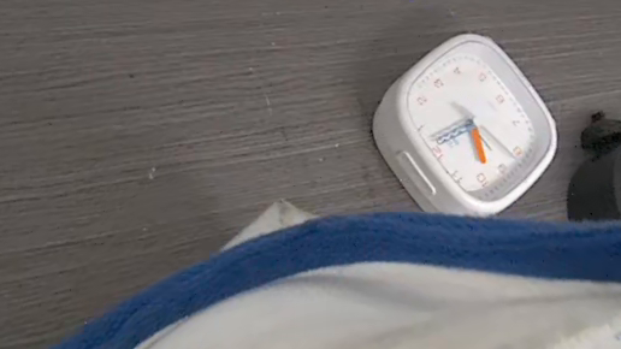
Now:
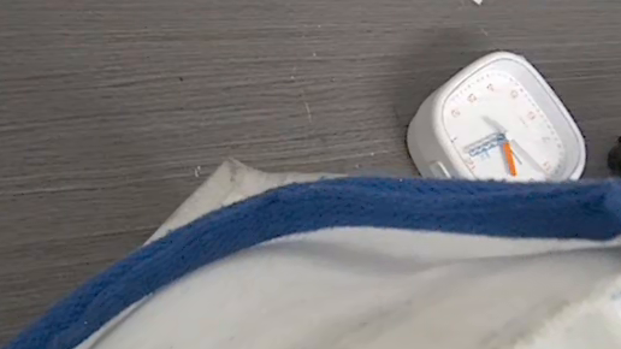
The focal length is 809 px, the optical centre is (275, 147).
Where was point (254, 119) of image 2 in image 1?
[211, 115]
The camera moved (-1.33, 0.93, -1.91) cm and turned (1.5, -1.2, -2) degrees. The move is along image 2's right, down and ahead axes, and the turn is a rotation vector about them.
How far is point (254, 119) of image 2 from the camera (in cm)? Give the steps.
Same point in image 1: (211, 115)
Lens distortion: small
Corrected for the turn = (211, 115) rotated by (-1.5, 1.2, 2) degrees = (229, 134)
Shift in x = 229 - 254 = -25 px
Pixels from centre = 229 - 275 = -46 px
Depth = (focal length * move right - pixels from centre * move ahead) / shift = (809 * (-1.33) - (-46) * (-1.91)) / (-25) = (-1075.97 - 87.86) / (-25) = -1163.83 / (-25) = 46.6 cm
